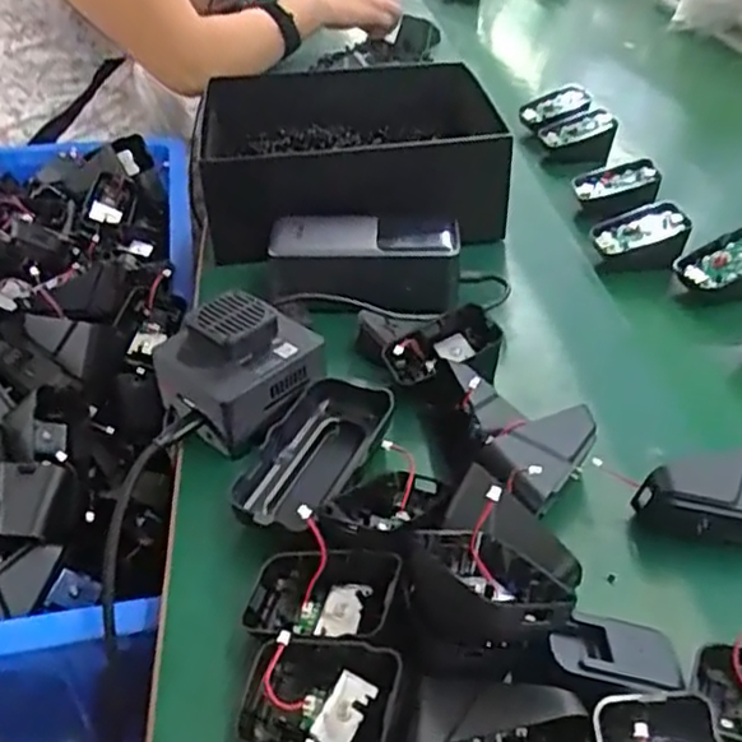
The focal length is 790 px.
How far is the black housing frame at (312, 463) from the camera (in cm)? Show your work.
Opposite edges: (363, 385), (256, 525)
True size: about 9.5 cm
Apparent size = sqrt((363 - 256)^2 + (525 - 385)^2) = 176 px
Depth = focal length * true size / apparent size = 790 * 9.5 / 176 = 42.6 cm
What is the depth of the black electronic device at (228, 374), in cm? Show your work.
Opposite edges: (175, 417), (281, 312)
True size: about 8.7 cm
Apparent size = sqrt((281 - 175)^2 + (417 - 312)^2) = 149 px
Depth = focal length * true size / apparent size = 790 * 8.7 / 149 = 46.1 cm
